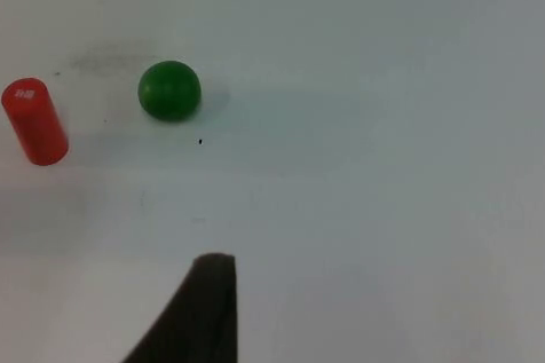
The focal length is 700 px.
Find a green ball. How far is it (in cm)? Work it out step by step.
Position in the image: (170, 91)
Edge pixels: (137, 91), (200, 91)
Apparent size = 200 - 137 = 63 px
Physical size ≈ 4.3 cm
Distance from the camera = focal length · physical size / apparent size = 700 · 4.3 / 63 = 47.8 cm
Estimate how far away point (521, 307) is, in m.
0.41
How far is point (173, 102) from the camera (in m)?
0.48
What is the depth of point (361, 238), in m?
0.43
